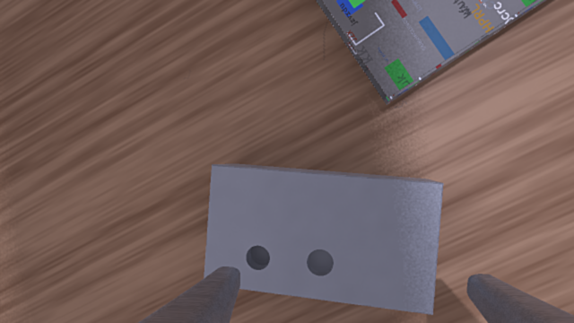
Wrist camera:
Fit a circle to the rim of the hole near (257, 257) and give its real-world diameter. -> 0.9 cm
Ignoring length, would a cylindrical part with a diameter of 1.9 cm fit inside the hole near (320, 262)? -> No
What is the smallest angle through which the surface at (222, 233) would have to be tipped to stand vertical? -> 90°
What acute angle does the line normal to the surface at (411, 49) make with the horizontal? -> 90°
